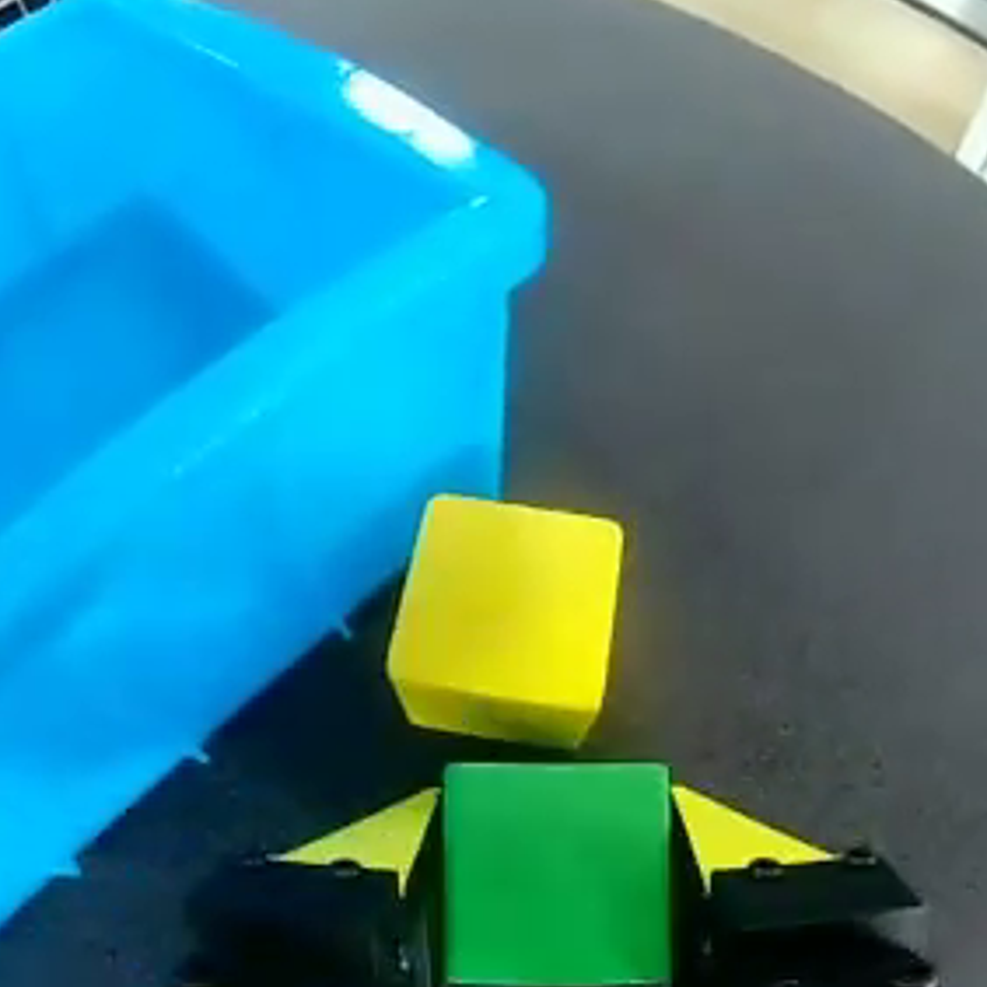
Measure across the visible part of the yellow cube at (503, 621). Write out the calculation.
Real span ≈ 2.9 cm
Edges: (401, 606), (613, 639)
Span in pixels = √((613 - 401)² + (639 - 606)²) = 215 px
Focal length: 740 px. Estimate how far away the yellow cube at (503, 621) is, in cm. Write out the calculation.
Depth = focal length · real span / span in pixels = 740 · 2.9 / 215 = 10.0 cm
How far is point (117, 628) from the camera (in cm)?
7.2
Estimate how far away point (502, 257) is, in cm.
8.0
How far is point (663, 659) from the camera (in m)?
0.125
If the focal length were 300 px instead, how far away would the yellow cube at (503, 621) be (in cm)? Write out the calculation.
Depth = focal length · real span / span in pixels = 300 · 2.9 / 215 = 4.0 cm
